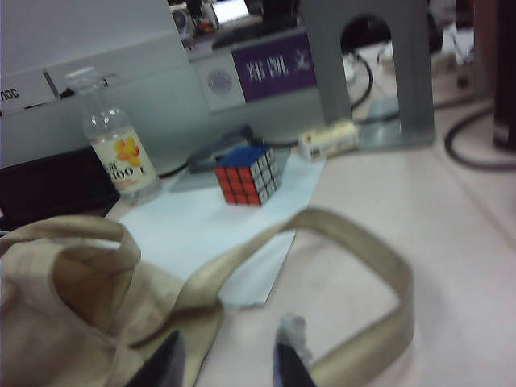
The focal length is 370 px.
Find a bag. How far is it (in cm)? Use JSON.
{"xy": [89, 310], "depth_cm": 30.9}
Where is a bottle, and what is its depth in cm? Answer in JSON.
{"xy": [108, 128], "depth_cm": 52.0}
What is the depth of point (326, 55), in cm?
52.6
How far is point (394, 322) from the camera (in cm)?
23.6
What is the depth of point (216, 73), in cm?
56.3
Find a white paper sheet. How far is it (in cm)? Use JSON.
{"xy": [181, 230], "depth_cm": 46.4}
